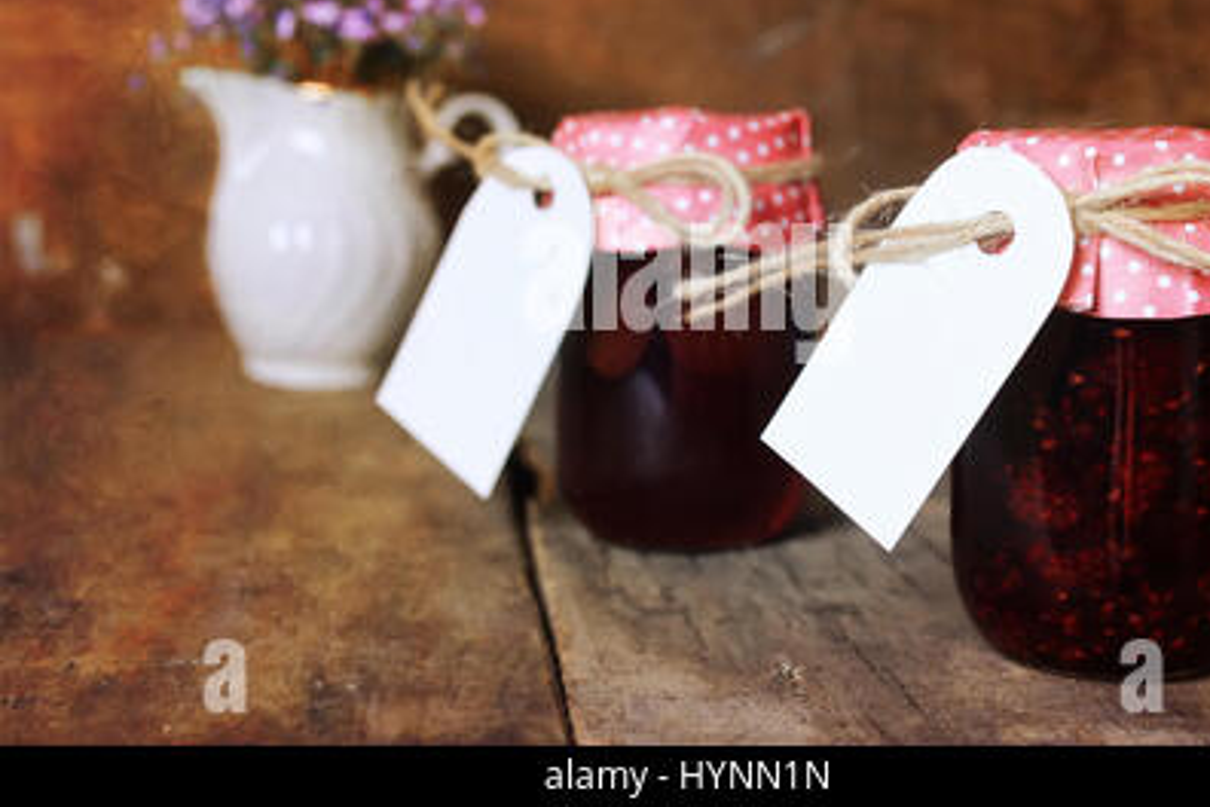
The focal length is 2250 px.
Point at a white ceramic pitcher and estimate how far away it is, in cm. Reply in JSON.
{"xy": [319, 221], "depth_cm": 80.2}
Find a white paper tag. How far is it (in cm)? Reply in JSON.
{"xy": [927, 346], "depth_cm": 47.7}
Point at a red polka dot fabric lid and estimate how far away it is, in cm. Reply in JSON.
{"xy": [1153, 276], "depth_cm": 46.2}
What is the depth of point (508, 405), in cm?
56.5
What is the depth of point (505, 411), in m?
0.57
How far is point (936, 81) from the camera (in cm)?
95.2
